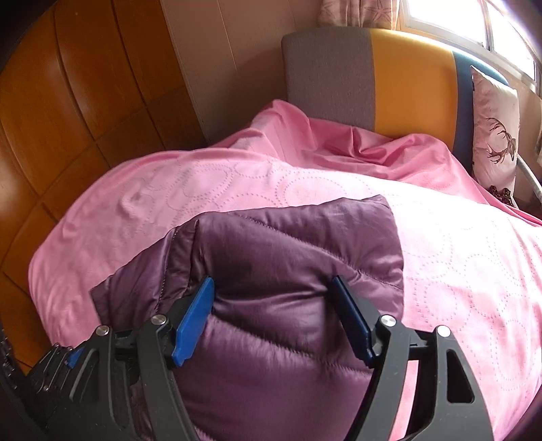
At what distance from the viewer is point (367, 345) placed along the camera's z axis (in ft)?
0.210

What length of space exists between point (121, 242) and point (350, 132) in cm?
80.3

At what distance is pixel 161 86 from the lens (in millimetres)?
952

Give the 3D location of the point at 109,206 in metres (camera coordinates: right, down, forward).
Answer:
(-0.359, -0.043, 0.358)

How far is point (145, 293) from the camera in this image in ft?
0.357

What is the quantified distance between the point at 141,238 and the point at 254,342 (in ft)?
0.820

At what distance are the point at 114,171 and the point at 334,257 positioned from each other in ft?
2.049

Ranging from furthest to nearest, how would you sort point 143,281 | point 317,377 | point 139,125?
1. point 139,125
2. point 143,281
3. point 317,377

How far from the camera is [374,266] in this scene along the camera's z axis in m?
0.120

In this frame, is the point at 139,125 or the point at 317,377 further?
the point at 139,125

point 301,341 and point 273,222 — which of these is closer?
point 301,341

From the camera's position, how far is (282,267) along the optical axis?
11.4 centimetres

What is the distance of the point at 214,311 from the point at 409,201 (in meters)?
0.276

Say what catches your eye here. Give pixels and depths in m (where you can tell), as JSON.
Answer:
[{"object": "jacket", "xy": [288, 271], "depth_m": 0.113}, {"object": "headboard", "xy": [373, 75], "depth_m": 0.577}, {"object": "deer-print pillow", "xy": [495, 136]}]

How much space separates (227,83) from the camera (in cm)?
105.5

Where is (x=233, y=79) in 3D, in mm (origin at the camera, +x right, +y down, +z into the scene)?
(-228, -885, 1025)

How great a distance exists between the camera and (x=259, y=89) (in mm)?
1013

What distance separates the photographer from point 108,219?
32.3cm
